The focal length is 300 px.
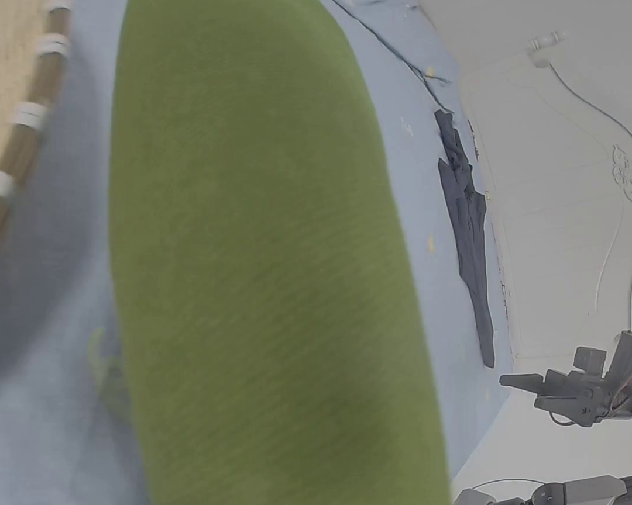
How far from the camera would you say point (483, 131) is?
3.840 ft

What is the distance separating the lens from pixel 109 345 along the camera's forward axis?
0.136 meters

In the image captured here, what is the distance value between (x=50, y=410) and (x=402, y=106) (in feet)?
2.251

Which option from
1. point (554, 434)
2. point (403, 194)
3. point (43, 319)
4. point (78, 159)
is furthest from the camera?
point (554, 434)

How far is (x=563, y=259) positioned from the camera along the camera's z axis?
894mm

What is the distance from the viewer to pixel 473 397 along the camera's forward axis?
551mm

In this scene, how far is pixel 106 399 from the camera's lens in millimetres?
126

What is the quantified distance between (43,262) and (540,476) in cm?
142.9

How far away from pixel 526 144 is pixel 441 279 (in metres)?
0.939

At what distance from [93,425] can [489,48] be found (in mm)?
1771

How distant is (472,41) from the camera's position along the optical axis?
49.39 inches

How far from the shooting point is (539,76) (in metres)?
1.017

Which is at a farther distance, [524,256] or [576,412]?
[524,256]

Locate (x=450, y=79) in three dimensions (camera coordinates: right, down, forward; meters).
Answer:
(0.406, -0.545, 0.835)

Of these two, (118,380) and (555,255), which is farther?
(555,255)

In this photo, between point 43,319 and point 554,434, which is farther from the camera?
point 554,434

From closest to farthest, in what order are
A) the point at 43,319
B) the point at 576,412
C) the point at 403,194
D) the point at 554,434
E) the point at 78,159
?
the point at 43,319 < the point at 78,159 < the point at 576,412 < the point at 403,194 < the point at 554,434

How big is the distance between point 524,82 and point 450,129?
0.687 m

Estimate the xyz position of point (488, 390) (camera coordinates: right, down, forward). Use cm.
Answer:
(44.2, 33.8, 65.0)

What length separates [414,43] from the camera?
0.684 m

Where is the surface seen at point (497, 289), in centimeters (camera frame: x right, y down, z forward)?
(61.6, 10.9, 93.0)

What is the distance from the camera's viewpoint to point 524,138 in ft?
3.430

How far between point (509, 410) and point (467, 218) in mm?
798
